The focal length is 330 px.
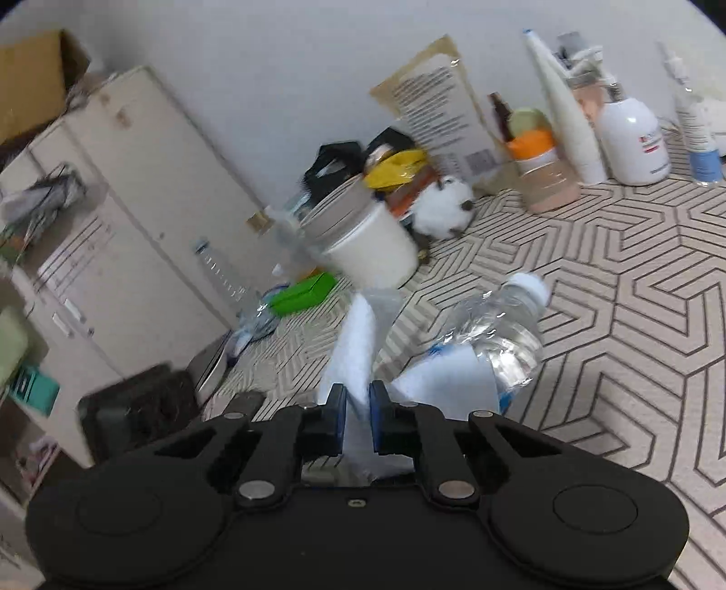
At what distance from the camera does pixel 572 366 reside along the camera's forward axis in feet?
0.570

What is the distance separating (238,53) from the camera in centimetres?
64.4

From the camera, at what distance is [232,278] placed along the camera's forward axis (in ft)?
1.879

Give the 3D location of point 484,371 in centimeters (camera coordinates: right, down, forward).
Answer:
(6.6, 2.8, 16.3)

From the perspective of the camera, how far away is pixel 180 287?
3.192ft

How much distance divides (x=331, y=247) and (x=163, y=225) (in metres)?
0.835

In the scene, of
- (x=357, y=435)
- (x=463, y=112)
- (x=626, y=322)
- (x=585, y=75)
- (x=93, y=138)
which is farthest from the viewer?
(x=93, y=138)

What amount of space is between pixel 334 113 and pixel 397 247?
1.609 ft

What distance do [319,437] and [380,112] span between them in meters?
0.686

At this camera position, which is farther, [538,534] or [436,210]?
[436,210]

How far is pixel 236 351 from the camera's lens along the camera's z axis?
619mm

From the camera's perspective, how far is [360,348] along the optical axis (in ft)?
0.493

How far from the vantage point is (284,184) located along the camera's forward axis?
0.972 m

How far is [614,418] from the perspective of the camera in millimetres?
132

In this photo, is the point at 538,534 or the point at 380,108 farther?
the point at 380,108

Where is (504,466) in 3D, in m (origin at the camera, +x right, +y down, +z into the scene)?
(0.032, 0.032, 0.062)

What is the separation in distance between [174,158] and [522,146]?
106.4 centimetres

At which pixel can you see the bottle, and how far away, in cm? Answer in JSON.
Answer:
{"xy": [494, 336], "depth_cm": 17.5}

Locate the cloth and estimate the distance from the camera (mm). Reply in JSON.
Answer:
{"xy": [358, 349], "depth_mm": 150}
